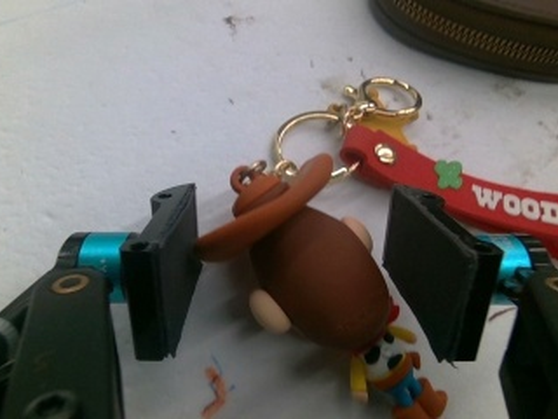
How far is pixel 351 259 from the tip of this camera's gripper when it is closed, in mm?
34

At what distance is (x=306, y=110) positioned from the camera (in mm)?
140

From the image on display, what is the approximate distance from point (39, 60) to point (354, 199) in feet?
0.406

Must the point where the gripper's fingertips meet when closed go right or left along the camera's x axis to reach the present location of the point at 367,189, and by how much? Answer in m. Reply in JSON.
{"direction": "right", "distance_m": 0.025}

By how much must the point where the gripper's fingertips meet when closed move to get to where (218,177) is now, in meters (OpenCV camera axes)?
(-0.023, -0.018, 0.007)

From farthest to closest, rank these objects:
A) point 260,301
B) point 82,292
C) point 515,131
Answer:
point 515,131, point 260,301, point 82,292

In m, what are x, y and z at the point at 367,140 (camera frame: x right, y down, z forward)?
(0.028, -0.022, 0.124)

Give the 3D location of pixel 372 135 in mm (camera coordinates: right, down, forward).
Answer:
(30, -24, 125)

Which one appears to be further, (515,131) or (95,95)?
(515,131)

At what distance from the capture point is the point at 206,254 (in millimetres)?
86

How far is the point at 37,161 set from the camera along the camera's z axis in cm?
11.4

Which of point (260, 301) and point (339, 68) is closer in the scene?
point (260, 301)

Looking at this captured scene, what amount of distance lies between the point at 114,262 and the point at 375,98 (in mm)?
111

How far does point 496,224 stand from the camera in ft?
0.403

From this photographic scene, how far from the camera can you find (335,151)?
0.437 ft

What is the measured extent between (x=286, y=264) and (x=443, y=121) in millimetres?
100

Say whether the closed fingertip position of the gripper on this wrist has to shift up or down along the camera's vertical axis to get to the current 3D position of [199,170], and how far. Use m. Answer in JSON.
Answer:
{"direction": "up", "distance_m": 0.020}

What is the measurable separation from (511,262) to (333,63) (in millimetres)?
108

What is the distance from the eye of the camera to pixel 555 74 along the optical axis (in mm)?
162

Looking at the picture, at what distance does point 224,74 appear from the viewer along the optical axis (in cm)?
14.3

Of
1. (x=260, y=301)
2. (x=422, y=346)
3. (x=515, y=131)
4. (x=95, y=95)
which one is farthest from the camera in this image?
(x=515, y=131)

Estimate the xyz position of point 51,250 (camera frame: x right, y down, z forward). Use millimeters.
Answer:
(-64, 11, 102)

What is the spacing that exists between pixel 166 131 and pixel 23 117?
4.7 cm

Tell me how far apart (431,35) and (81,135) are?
139 mm

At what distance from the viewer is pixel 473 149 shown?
0.143 m

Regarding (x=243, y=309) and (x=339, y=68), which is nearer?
(x=243, y=309)

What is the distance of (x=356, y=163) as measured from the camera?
123 millimetres
